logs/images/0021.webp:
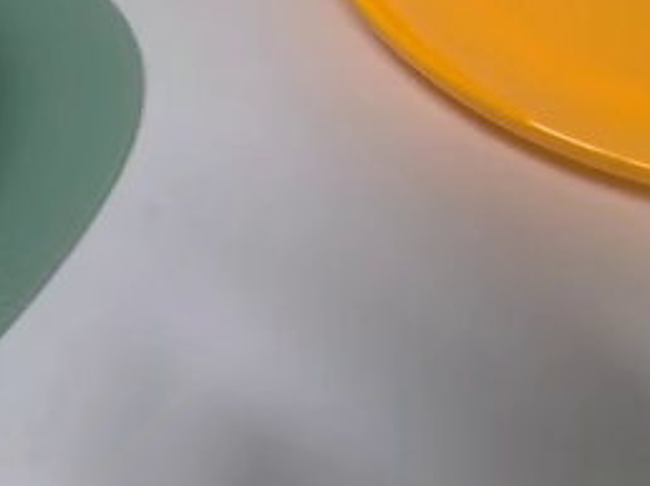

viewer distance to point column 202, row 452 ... 6.8 inches
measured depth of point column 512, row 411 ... 7.1 inches
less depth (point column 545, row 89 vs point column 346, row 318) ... point column 346, row 318
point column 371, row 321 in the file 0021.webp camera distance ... 7.5 inches
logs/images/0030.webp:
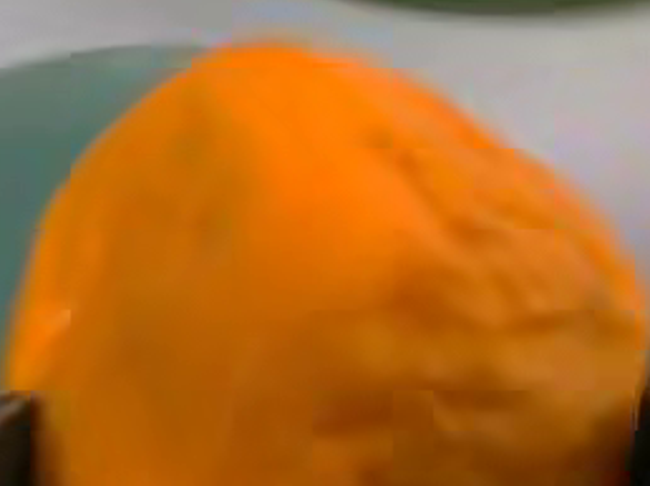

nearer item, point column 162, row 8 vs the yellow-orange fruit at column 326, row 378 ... the yellow-orange fruit at column 326, row 378
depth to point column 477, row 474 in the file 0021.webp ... 6.8 inches
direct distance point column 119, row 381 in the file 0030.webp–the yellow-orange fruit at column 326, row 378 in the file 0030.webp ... 0.8 inches
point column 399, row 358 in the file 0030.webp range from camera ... 3.0 inches
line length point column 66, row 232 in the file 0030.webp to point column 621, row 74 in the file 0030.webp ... 5.3 inches
